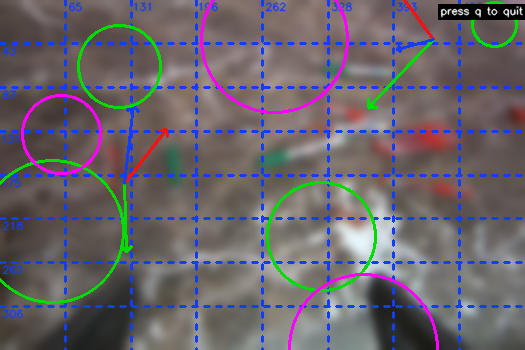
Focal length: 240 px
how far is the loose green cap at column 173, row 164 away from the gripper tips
The loose green cap at column 173, row 164 is 21.1cm away.
